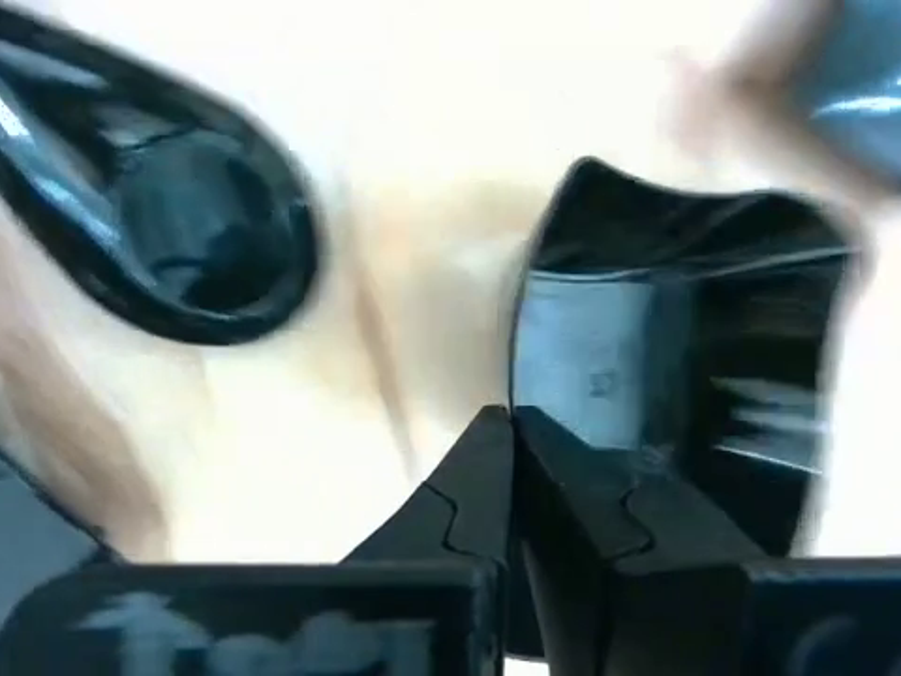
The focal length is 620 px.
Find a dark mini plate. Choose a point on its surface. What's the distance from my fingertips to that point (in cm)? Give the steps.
Where the fingertips would meet: at (526, 438), depth ≈ 10.9 cm
Dark mini plate: at (154, 190), depth ≈ 12.5 cm
Ahead = object depth − fingertip depth = 12.5 − 10.9 = 1.6 cm
Right of the fingertips ≈ -7.5 cm
Down from the fingertips ≈ -4.8 cm
Straight-line distance = √(ahead² + right² + down²) = √(1.6² + (-7.5)² + (-4.8)²) = 9.0 cm
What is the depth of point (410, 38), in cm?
13.6
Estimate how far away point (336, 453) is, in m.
0.150
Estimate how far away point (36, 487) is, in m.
0.135
